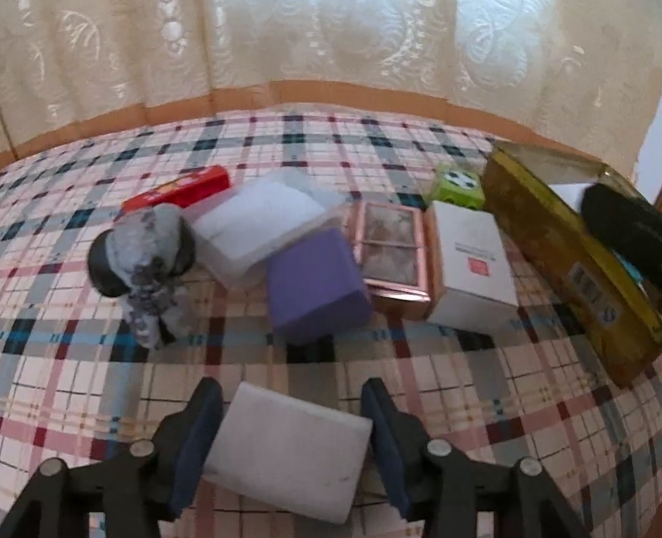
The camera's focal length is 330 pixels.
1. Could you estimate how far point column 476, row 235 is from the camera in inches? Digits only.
6.7
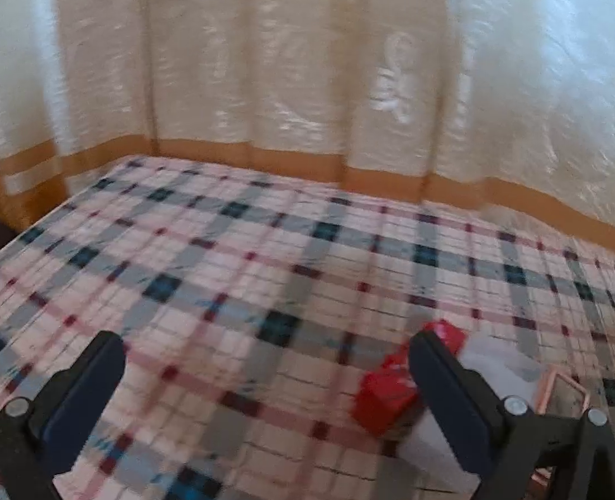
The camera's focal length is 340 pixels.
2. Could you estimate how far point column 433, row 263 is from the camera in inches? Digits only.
10.1
